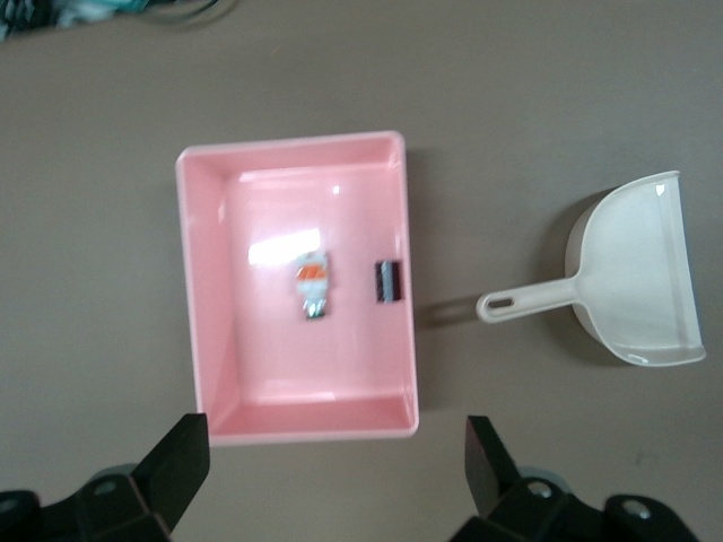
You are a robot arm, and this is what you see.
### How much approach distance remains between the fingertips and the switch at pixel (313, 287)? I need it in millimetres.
I'd say 399 millimetres.

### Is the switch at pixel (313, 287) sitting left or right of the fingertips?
The answer is left.

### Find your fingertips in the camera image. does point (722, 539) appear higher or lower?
In the camera image, point (722, 539) appears lower than the fingertips.

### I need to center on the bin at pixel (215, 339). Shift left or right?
It's left for the bin at pixel (215, 339).

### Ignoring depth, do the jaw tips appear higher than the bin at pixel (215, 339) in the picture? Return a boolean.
False.

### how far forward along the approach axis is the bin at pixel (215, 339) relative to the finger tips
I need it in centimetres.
Still 35.1 centimetres.

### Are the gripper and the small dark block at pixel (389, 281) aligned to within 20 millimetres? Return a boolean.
false

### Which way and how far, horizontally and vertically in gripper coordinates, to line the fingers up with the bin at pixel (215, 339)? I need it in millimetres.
Go 168 millimetres left and 44 millimetres down.

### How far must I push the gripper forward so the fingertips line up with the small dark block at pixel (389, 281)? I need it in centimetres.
I'd say 38.1 centimetres.

